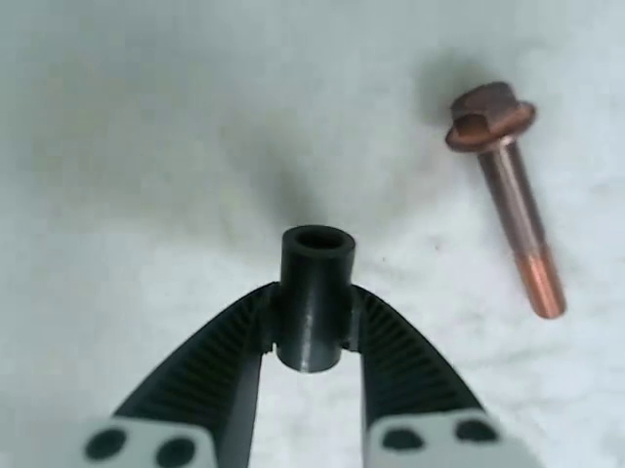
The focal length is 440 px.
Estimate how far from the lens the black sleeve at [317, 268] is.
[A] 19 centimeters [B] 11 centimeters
B
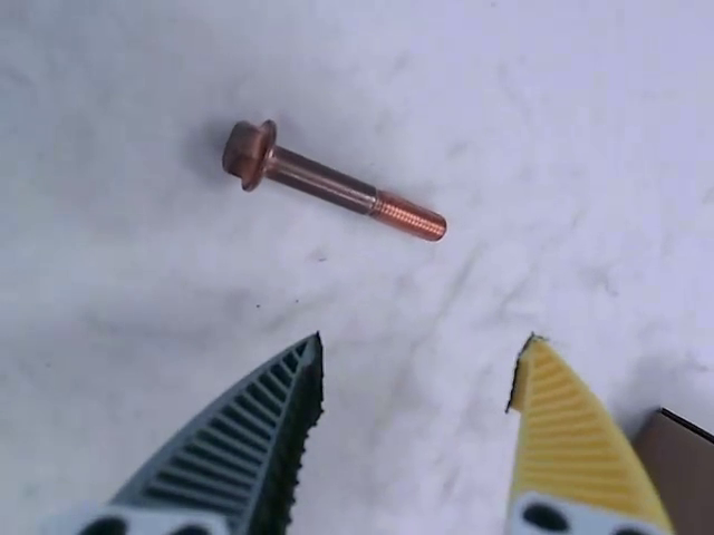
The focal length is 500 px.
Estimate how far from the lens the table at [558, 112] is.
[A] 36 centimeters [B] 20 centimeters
B
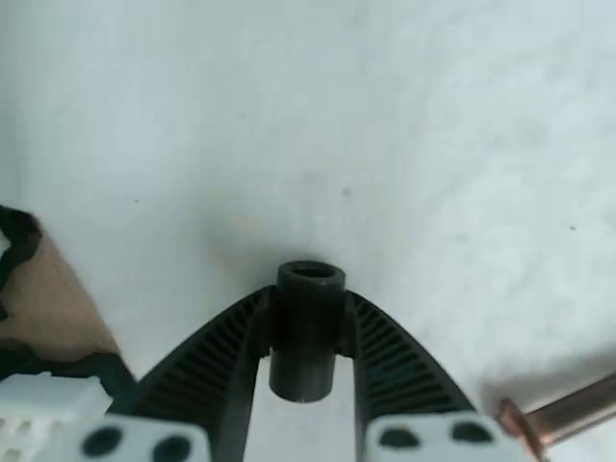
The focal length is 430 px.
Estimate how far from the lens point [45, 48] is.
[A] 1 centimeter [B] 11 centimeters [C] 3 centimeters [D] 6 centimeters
B
